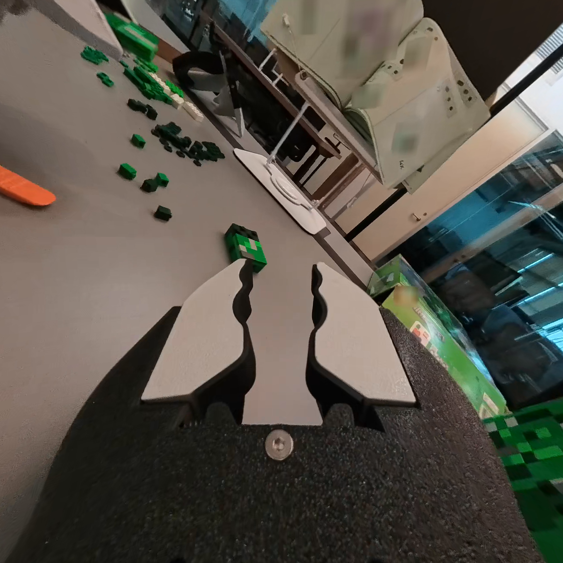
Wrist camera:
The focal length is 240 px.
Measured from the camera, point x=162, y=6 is 87.0 inches away.
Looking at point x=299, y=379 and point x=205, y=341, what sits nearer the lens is point x=205, y=341.
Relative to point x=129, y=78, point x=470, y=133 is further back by 3.0 inches.
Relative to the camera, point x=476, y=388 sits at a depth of 12.6 inches.
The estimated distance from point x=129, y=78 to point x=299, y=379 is 18.2 inches.
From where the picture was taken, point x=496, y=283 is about 163.9 inches away.
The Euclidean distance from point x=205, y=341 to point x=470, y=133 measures 22.3 inches.
